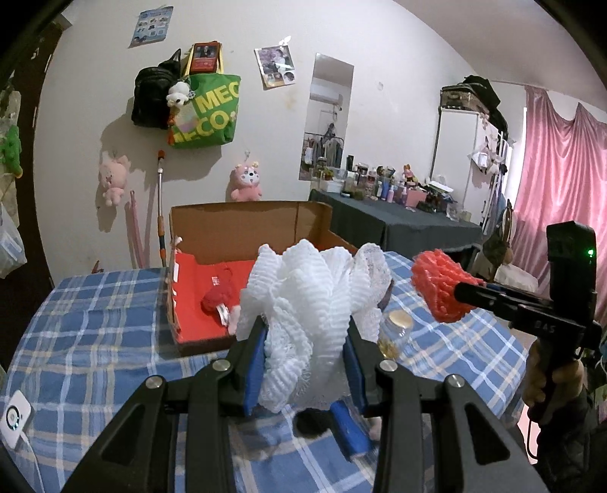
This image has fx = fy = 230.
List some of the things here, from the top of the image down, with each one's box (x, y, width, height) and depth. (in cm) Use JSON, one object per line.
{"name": "wall mirror", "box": [299, 53, 55, 128], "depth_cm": 128.0}
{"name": "green tote bag", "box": [168, 73, 73, 75], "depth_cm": 84.0}
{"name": "white cabinet", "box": [431, 109, 67, 115], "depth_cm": 143.6}
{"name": "pink plush toy", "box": [231, 162, 31, 39], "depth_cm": 115.7}
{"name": "glass jar", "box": [355, 163, 13, 34], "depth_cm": 126.4}
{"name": "glass jar", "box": [343, 171, 13, 25], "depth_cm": 137.5}
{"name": "cardboard box", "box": [167, 201, 189, 154], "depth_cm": 47.1}
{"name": "glass jar", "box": [378, 308, 36, 53], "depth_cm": 27.1}

